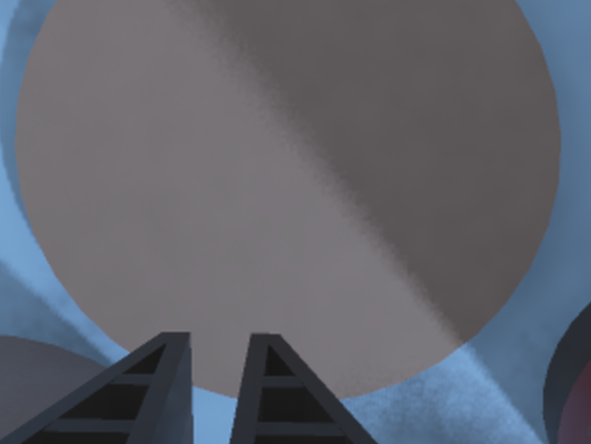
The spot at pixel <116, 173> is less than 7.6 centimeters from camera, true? no
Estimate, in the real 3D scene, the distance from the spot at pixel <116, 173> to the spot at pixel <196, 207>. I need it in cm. 1.5 centimeters
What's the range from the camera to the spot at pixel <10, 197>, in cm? 19.1 centimeters
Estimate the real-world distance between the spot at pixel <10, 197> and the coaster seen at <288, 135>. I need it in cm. 5.1 centimeters
